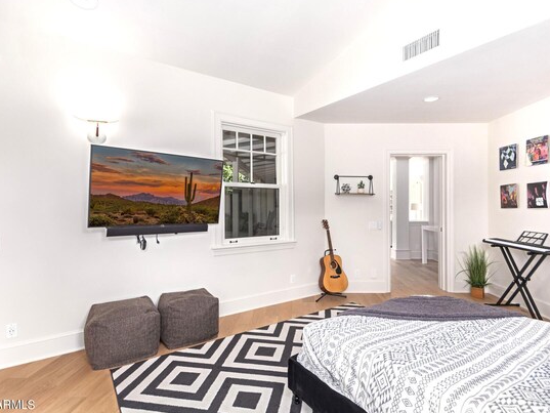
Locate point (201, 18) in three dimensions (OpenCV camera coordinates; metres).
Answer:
(-0.62, -1.60, 2.65)

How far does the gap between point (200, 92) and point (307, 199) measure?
191 cm

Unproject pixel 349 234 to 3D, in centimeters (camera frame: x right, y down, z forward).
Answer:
(110, 40, 443)

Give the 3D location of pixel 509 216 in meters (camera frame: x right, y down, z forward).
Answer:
(3.08, 0.13, 3.87)

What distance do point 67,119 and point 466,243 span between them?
4.99 metres

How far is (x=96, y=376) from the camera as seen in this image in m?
2.36

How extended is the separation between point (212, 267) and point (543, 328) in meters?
2.87

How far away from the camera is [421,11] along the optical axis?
8.48ft

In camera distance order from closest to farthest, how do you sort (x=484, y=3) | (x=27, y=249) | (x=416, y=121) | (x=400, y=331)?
(x=400, y=331) → (x=484, y=3) → (x=27, y=249) → (x=416, y=121)

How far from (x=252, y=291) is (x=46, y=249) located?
208 cm

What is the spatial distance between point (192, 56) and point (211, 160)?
104cm

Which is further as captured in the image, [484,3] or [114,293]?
[114,293]

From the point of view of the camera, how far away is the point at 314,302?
3.97 m

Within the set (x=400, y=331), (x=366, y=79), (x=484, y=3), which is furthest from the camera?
(x=366, y=79)

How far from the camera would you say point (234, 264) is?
11.9 feet

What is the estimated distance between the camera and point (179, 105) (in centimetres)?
330

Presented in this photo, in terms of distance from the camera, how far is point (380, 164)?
14.4ft

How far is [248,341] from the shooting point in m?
2.87

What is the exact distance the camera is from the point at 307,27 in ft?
9.52

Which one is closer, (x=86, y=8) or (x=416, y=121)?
(x=86, y=8)

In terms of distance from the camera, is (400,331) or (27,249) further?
(27,249)

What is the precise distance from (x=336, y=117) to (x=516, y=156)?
2.32 metres

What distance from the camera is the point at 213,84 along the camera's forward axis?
3.52 meters
